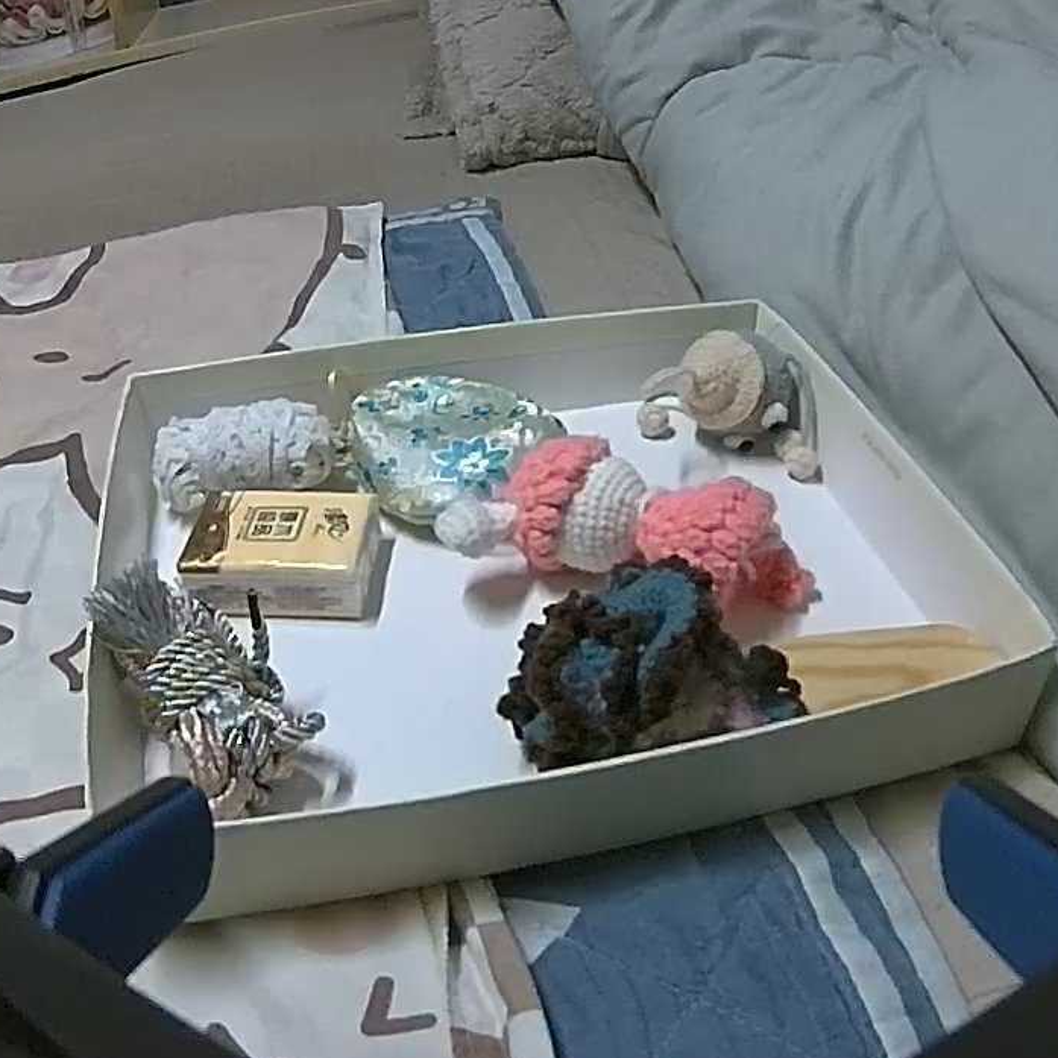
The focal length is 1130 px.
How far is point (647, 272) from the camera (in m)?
0.71
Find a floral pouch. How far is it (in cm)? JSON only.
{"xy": [450, 442], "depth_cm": 47.6}
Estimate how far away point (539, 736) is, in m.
0.34
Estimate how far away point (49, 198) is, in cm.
86.3
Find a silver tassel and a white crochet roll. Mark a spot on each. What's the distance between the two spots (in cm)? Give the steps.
Silver tassel: pixel (207, 685), depth ≈ 35.2 cm
White crochet roll: pixel (237, 445), depth ≈ 46.3 cm
Gap across the image ≈ 8.8 cm
Depth gap = 46.3 - 35.2 = 11.1 cm
Total distance = sqrt(gap across the image^2 + depth gap^2) = sqrt(8.8^2 + 11.1^2) = 14.2 cm
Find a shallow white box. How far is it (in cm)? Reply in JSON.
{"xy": [958, 723], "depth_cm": 35.9}
